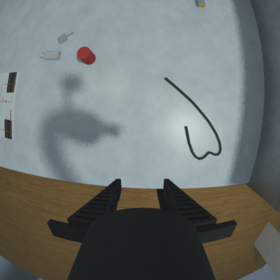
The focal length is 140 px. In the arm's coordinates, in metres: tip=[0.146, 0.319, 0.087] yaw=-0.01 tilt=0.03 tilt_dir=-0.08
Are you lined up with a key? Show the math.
Key: at (63, 38)
Going straight down, the gripper lands at: (140, 143)
Error right in the picture ~ -0.195 m
Error up in the picture ~ 0.275 m
Picture right, in the arm's axes = (cos(yaw), sin(yaw)) = (cos(-0.01), sin(-0.01)) = (1.000, -0.010)
Picture up, in the arm's axes = (-sin(yaw), cos(yaw)) = (0.010, 1.000)
Move = error right * picture right + error up * picture up = -0.195 * (1.000, -0.010) + 0.275 * (0.010, 1.000) = (-0.192, 0.277) m
Target = tip + move = (0.146, 0.319) + (-0.192, 0.277) = (-0.046, 0.596) m
Length of the move = sqrt((-0.192)**2 + 0.277**2) = 0.337 m
Lined up (within 0.02 m)? 0.337 >= 0.02, so no
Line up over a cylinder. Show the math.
Cylinder: at (86, 55)
Going straight down, the gripper lands at: (140, 143)
Error right in the picture ~ -0.110 m
Error up in the picture ~ 0.194 m
Picture right, in the arm's axes = (cos(yaw), sin(yaw)) = (cos(-0.01), sin(-0.01)) = (1.000, -0.010)
Picture up, in the arm's axes = (-sin(yaw), cos(yaw)) = (0.010, 1.000)
Move = error right * picture right + error up * picture up = -0.110 * (1.000, -0.010) + 0.194 * (0.010, 1.000) = (-0.108, 0.195) m
Target = tip + move = (0.146, 0.319) + (-0.108, 0.195) = (0.038, 0.514) m
Length of the move = sqrt((-0.108)**2 + 0.195**2) = 0.223 m
Lined up to begin with (within 0.02 m)? 0.223 >= 0.02, so no
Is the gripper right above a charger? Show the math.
Charger: at (51, 55)
Going straight down, the gripper lands at: (140, 143)
Error right in the picture ~ -0.218 m
Error up in the picture ~ 0.226 m
Picture right, in the arm's axes = (cos(yaw), sin(yaw)) = (cos(-0.01), sin(-0.01)) = (1.000, -0.010)
Picture up, in the arm's axes = (-sin(yaw), cos(yaw)) = (0.010, 1.000)
Move = error right * picture right + error up * picture up = -0.218 * (1.000, -0.010) + 0.226 * (0.010, 1.000) = (-0.216, 0.228) m
Target = tip + move = (0.146, 0.319) + (-0.216, 0.228) = (-0.070, 0.547) m
Length of the move = sqrt((-0.216)**2 + 0.228**2) = 0.314 m
Lined up (within 0.02 m)? 0.314 >= 0.02, so no
